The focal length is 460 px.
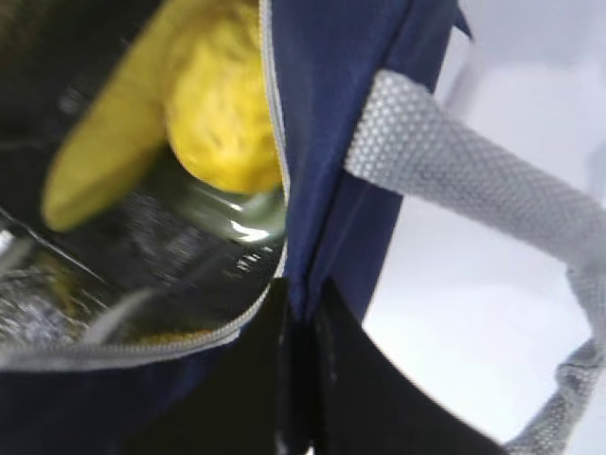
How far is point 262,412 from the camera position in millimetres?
64

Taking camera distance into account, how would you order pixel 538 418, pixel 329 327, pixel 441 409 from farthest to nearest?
pixel 538 418
pixel 329 327
pixel 441 409

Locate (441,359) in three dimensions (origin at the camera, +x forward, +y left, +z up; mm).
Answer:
(254, -74, -81)

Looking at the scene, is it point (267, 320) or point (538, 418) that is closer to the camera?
point (267, 320)

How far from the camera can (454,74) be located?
0.875 feet

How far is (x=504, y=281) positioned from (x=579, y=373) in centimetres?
5.5

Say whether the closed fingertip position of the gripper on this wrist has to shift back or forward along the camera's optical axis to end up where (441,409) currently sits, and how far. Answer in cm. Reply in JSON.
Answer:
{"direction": "back", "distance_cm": 5.5}

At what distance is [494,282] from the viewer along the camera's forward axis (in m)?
0.250

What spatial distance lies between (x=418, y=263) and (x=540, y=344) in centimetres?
7.2

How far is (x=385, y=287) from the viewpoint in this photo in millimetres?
266

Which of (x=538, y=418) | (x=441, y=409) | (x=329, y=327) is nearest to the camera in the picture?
(x=441, y=409)

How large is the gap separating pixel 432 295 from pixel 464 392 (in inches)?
2.08

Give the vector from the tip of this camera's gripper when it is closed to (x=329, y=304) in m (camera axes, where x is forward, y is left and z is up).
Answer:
(-0.021, -0.006, 0.005)

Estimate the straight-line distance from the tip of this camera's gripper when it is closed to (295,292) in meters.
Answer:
0.018

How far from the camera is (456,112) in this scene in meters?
0.265

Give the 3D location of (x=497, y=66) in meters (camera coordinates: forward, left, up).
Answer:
(0.260, -0.107, 0.080)

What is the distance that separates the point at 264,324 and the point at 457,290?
18.8 cm

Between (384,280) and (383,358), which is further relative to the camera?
(384,280)

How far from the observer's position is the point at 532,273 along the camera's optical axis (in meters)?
0.246

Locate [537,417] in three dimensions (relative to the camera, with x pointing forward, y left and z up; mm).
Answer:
(237, -118, -105)

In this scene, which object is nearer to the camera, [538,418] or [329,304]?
[329,304]

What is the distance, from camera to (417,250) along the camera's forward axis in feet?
0.861

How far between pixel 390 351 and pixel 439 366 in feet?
0.088

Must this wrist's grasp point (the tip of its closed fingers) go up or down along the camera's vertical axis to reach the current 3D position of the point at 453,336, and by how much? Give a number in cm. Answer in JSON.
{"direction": "down", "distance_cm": 4.3}

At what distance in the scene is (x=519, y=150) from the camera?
253 millimetres

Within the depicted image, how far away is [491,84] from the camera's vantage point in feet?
0.854

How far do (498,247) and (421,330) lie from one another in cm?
6.1
